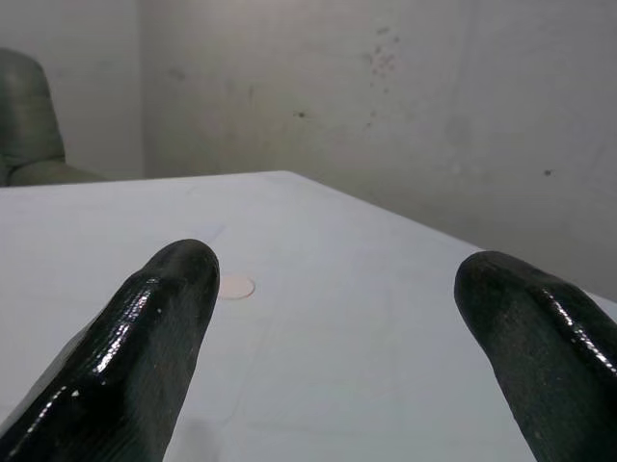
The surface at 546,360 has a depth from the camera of 2.7 inches.
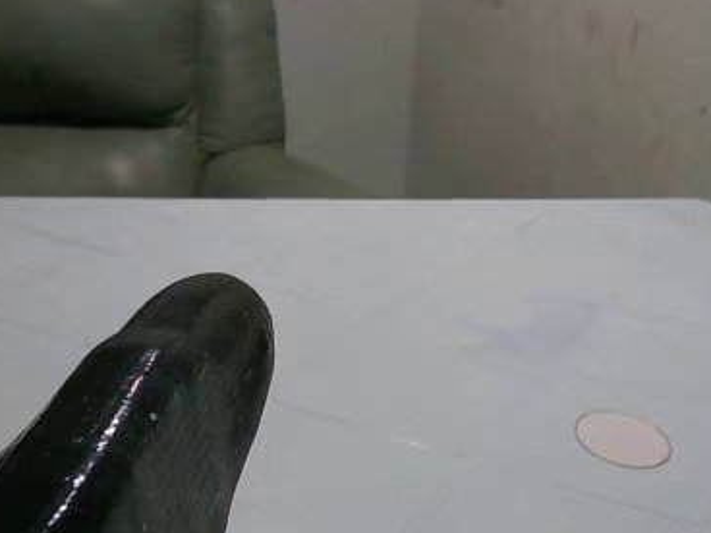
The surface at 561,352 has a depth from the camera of 18.3 inches.
